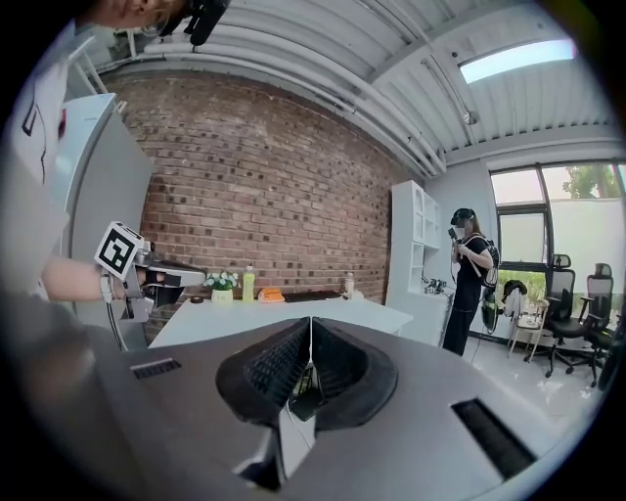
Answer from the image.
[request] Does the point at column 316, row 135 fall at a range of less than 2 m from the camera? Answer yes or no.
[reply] yes
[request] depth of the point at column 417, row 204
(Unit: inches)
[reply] 54.7 in, roughly.
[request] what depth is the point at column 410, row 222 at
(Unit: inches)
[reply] 52.6 in or so.
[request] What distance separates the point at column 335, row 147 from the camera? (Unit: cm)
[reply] About 122.6 cm.
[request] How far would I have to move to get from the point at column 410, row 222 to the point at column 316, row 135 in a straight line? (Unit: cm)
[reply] Looks like 122.5 cm.
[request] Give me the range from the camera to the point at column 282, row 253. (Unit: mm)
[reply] Approximately 1017 mm.
